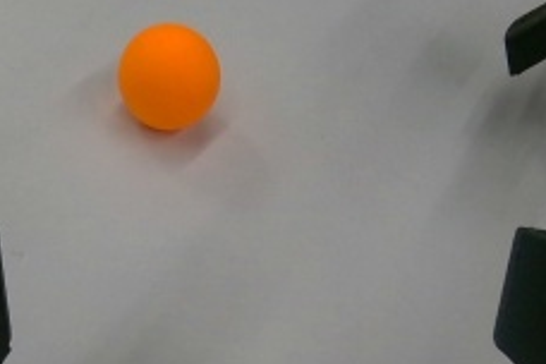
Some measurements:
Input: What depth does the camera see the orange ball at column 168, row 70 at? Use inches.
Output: It's roughly 7.5 in from the lens.
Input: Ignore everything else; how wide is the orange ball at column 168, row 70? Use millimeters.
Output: 38 mm, roughly.
